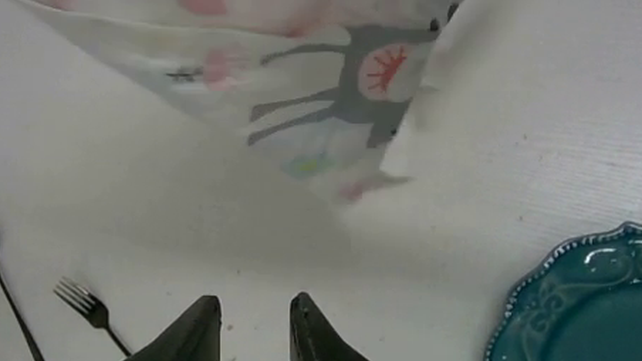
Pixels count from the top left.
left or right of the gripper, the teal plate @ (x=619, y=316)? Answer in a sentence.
The lateral correction needed for the teal plate @ (x=619, y=316) is to the right.

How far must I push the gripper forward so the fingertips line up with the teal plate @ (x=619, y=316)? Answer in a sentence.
Only counting the approach direction, the teal plate @ (x=619, y=316) is forward of the fingertip plane by 10.0 cm.

